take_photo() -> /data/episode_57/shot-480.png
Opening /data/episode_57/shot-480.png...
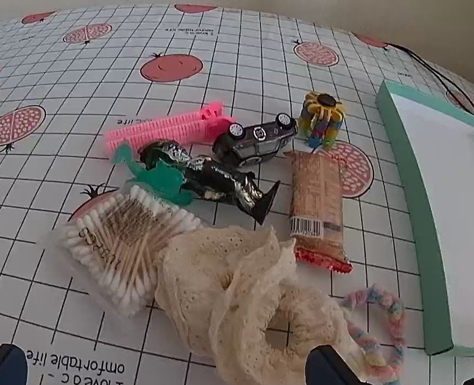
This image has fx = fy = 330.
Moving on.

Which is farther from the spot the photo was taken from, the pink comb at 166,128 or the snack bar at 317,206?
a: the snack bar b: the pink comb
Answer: b
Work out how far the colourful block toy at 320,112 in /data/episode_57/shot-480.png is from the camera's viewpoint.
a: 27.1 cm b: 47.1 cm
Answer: a
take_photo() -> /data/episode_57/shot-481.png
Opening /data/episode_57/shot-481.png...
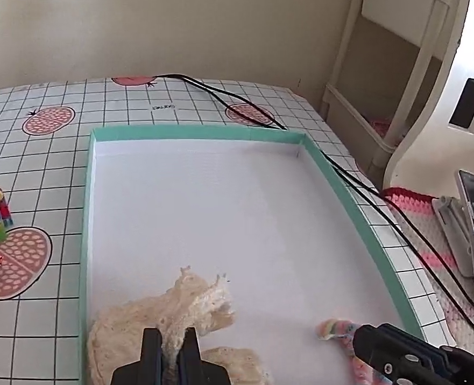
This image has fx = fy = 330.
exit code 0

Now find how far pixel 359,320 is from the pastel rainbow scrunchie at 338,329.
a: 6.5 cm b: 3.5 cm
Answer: b
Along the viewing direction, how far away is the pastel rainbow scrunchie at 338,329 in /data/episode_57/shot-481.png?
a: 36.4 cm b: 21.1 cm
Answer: b
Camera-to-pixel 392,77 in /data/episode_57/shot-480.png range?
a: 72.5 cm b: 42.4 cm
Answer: b
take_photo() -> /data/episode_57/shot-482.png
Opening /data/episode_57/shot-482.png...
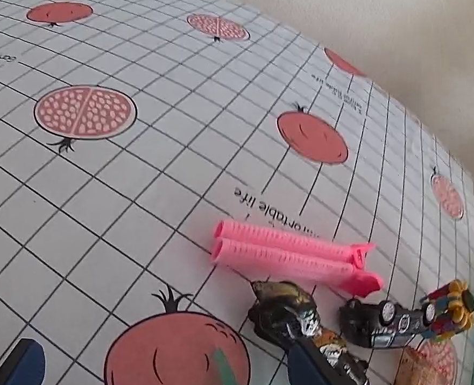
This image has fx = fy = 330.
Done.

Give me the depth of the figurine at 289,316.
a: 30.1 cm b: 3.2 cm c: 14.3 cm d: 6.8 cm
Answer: c
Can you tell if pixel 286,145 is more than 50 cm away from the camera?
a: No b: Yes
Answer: a
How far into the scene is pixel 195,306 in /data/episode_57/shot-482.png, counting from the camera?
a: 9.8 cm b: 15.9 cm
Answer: b
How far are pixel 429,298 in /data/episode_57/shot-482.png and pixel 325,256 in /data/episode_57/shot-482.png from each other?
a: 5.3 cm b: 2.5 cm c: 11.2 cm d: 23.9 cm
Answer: c
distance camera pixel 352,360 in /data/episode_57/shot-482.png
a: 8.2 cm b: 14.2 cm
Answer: b
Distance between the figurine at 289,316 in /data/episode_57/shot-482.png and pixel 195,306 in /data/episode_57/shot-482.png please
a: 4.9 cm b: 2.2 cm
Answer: a
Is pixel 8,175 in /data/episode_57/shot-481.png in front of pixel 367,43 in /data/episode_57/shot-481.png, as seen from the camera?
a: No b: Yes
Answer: b
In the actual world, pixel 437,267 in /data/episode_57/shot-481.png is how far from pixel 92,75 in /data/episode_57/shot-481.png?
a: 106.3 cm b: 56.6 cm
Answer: b
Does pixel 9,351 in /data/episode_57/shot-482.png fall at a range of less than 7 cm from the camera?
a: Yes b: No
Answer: b
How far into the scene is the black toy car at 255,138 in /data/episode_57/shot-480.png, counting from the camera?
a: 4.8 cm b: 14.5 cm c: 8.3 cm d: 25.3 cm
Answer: d
